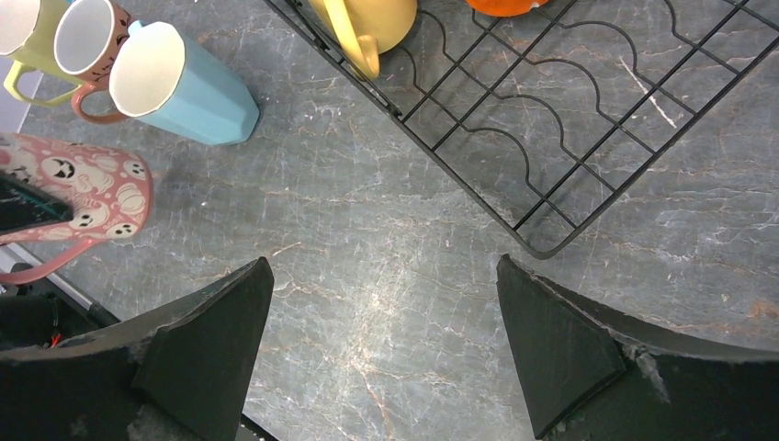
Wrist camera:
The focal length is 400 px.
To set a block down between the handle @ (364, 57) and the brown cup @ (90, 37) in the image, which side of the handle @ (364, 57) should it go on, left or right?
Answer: Left.
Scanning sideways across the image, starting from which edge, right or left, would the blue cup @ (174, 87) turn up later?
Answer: Right.
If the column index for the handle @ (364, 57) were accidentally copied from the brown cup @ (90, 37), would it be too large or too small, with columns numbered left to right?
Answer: Too small.
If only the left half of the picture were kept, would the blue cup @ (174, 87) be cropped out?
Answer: No.
